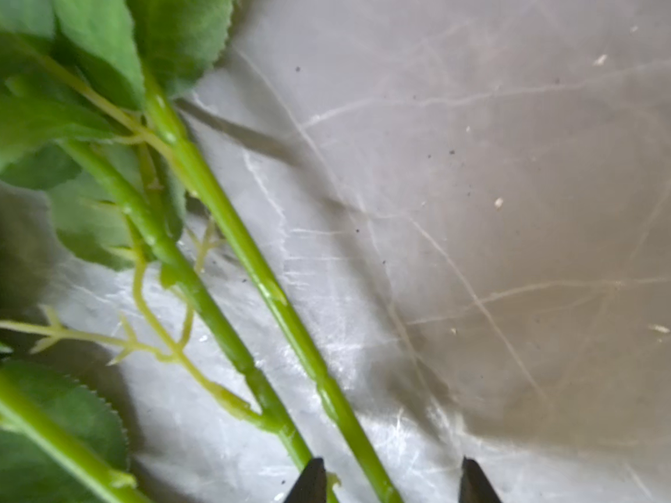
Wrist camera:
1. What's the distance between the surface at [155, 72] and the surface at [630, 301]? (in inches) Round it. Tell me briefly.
Taking depth into account, the surface at [155, 72] and the surface at [630, 301] are 5 in apart.
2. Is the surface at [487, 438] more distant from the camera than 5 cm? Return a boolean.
true
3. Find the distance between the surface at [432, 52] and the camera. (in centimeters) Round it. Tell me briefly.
The distance between the lens and the surface at [432, 52] is 9 cm.
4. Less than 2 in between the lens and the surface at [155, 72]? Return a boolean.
false
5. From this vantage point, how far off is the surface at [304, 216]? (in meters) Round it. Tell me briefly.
Measured from the camera, the surface at [304, 216] is 0.10 m away.
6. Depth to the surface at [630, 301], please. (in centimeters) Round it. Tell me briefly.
The distance between the lens and the surface at [630, 301] is 9 cm.
